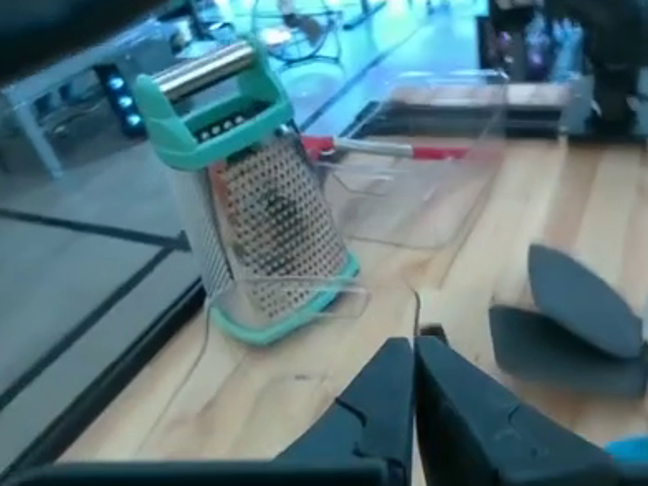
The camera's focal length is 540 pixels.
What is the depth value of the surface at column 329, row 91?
Estimated at 134.4 in.

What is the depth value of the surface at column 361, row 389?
Estimated at 3.1 in.

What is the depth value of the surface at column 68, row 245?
Estimated at 101.8 in.

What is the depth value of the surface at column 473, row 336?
Estimated at 18.4 in.

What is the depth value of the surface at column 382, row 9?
Estimated at 178.3 in.

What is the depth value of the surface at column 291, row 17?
Estimated at 152.3 in.

